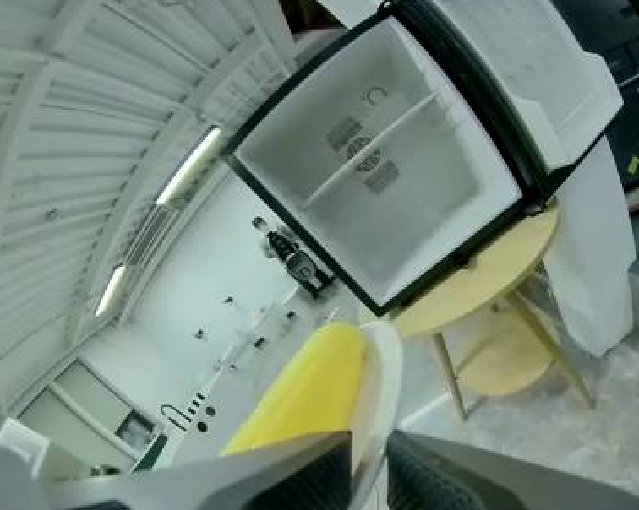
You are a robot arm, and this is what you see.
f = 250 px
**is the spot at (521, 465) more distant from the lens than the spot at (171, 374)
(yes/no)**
No

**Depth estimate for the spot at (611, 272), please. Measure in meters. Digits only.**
0.470

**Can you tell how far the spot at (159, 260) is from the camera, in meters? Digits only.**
4.524

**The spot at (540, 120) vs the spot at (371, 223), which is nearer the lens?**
spot at (540, 120)

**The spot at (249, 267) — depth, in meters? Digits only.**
4.430

